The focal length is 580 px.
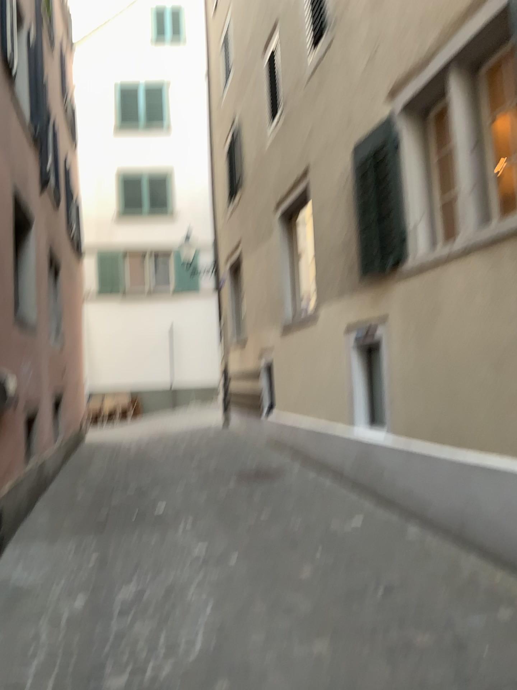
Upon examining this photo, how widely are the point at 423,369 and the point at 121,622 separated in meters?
3.09

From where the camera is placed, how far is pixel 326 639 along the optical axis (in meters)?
3.05

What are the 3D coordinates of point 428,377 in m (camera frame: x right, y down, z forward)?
(1.44, 0.29, 4.92)

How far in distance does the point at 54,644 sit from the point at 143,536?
1.80 meters

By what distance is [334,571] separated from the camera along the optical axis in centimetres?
395

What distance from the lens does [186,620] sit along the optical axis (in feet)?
11.1

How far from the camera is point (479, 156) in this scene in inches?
177

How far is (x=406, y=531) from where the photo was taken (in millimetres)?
4742

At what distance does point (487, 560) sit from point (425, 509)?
2.89 feet

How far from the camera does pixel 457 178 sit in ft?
15.0

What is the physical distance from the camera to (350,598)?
3514mm

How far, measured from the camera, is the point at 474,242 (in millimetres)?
4297

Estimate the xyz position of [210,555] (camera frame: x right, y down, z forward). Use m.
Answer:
(-0.38, 1.62, 4.42)

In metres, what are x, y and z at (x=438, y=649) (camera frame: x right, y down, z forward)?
(0.90, 1.53, 2.89)

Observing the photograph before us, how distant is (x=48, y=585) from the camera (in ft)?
13.0
